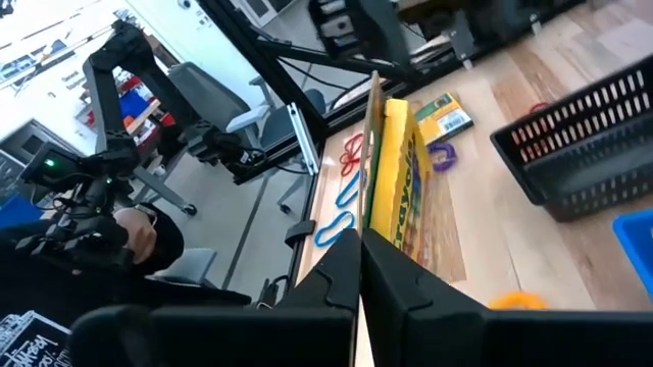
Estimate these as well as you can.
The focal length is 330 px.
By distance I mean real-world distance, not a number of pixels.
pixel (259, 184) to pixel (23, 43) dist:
344.1 cm
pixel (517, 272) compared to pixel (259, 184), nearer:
pixel (517, 272)
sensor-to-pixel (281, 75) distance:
63.9 cm
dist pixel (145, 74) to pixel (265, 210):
186.0 cm
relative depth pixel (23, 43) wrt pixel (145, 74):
310.7 cm
